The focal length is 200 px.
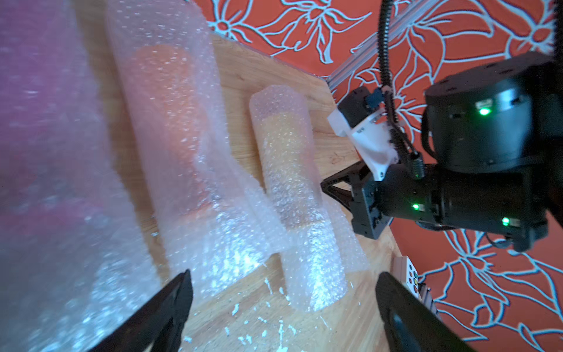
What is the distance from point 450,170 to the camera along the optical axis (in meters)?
0.183

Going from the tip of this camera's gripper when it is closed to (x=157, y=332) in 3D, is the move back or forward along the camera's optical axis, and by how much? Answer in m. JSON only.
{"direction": "back", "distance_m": 0.022}

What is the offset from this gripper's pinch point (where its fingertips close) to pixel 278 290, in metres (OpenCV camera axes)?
(-0.008, 0.107, 0.182)

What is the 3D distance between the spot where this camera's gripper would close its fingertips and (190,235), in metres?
0.114

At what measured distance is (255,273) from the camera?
0.265m

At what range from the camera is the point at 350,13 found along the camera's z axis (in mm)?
523

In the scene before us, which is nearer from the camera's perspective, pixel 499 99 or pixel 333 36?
pixel 499 99

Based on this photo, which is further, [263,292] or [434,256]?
[434,256]

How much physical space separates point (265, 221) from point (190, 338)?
0.129 m

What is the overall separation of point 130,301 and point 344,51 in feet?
2.471

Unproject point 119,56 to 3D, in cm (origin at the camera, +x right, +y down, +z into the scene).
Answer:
(-16.7, -10.9, 19.9)

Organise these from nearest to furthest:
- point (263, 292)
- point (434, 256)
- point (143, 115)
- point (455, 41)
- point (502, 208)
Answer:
1. point (502, 208)
2. point (143, 115)
3. point (263, 292)
4. point (455, 41)
5. point (434, 256)

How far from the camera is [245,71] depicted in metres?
0.417

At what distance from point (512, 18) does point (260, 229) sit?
2.439 ft

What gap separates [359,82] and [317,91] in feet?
0.667

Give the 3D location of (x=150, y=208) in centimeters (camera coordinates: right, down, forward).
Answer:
(-14.5, 3.8, 21.3)

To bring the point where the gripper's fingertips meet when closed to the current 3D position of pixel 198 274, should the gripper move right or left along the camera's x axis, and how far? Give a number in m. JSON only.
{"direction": "left", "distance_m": 0.073}

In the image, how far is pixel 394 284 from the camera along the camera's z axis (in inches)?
3.27

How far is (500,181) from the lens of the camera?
0.151 m

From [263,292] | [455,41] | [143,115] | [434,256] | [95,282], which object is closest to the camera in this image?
[95,282]

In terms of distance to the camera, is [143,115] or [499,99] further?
[143,115]

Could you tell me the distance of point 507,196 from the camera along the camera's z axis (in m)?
0.147

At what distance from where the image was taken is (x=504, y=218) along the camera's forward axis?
0.495 feet

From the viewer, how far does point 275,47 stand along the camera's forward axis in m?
0.530

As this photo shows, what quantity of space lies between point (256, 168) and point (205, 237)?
17.6 cm

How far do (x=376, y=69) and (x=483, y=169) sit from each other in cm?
64.5

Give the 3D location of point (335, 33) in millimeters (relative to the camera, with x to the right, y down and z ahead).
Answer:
(148, -370, 567)
